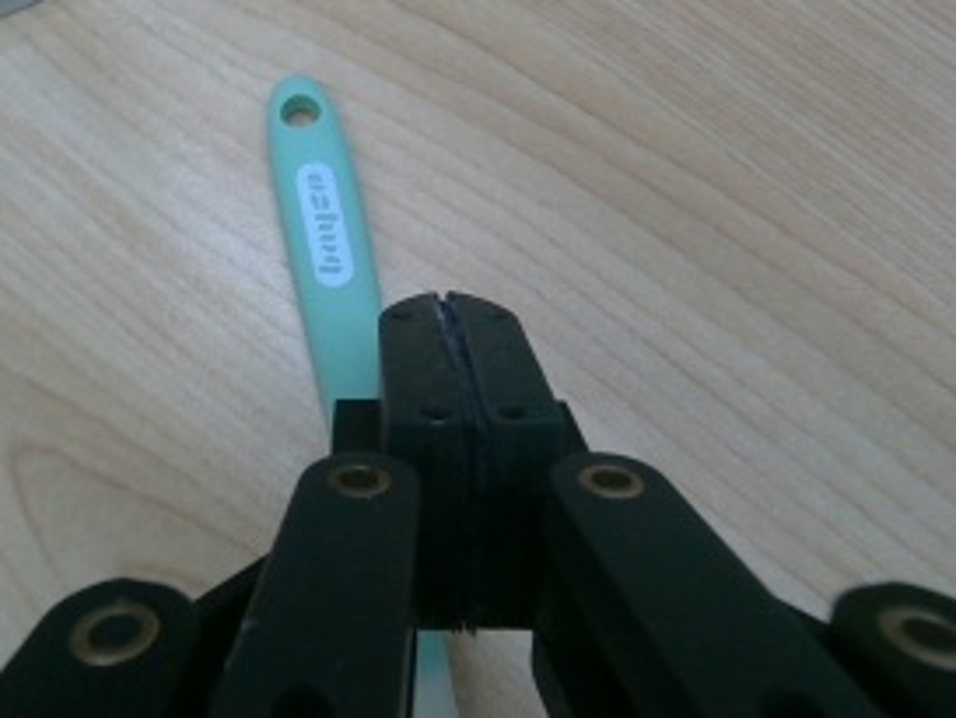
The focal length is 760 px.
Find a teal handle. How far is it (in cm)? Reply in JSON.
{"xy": [320, 194], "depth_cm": 13.7}
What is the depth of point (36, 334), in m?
0.13
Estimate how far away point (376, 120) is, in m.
0.15
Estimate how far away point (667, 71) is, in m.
0.15
